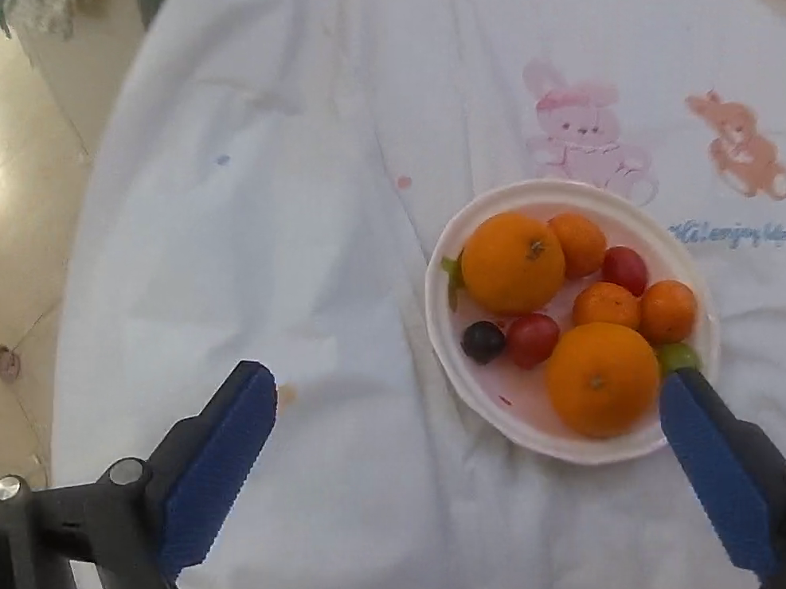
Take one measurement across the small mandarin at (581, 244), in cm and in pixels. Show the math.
Actual span ≈ 4.3 cm
Edge pixels: (570, 212), (592, 274)
Span in the image = √((592 - 570)² + (274 - 212)²) = 66 px
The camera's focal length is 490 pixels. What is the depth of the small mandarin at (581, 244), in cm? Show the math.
Distance = focal length · actual span / span in the image = 490 · 4.3 / 66 = 31.9 cm
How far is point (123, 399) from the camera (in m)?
0.214
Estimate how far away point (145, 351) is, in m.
0.230
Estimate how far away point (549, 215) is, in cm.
34.9
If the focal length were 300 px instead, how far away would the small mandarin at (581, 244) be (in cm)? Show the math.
Distance = focal length · actual span / span in the image = 300 · 4.3 / 66 = 19.5 cm
